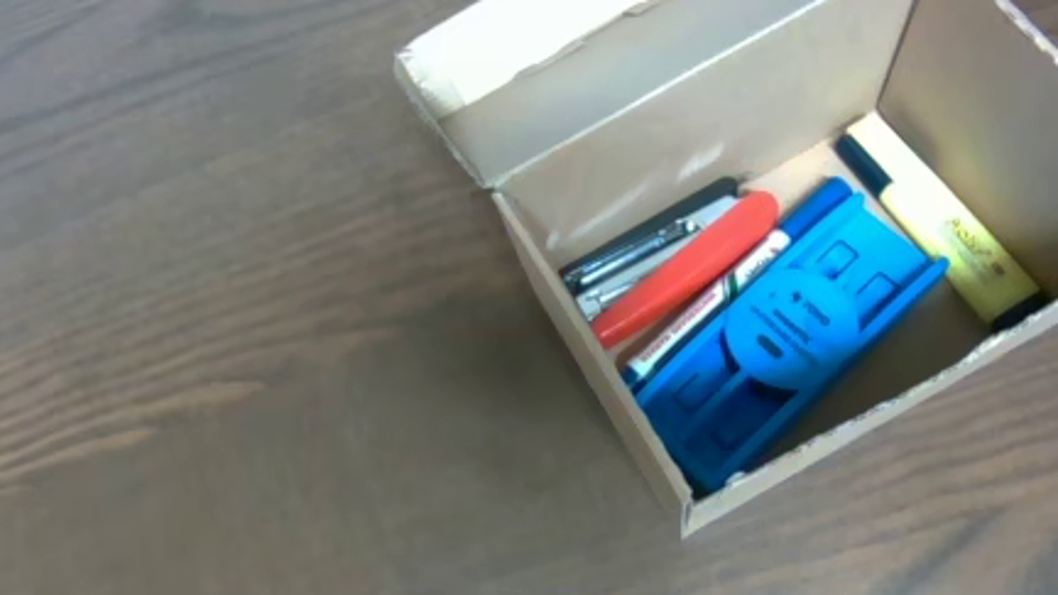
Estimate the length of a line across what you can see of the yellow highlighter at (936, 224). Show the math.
Physical span ≈ 2.5 cm
Endpoints: (917, 242), (960, 203)
Apparent span = sqrt((960 - 917)^2 + (242 - 203)^2) = 58 px
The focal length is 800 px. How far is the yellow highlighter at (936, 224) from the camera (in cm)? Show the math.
Depth = focal length * physical span / apparent span = 800 * 2.5 / 58 = 34.5 cm
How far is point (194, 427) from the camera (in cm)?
40.0
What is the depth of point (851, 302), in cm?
33.7
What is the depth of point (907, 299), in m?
0.337
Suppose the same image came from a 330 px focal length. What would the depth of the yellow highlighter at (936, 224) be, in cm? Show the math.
Depth = focal length * physical span / apparent span = 330 * 2.5 / 58 = 14.2 cm
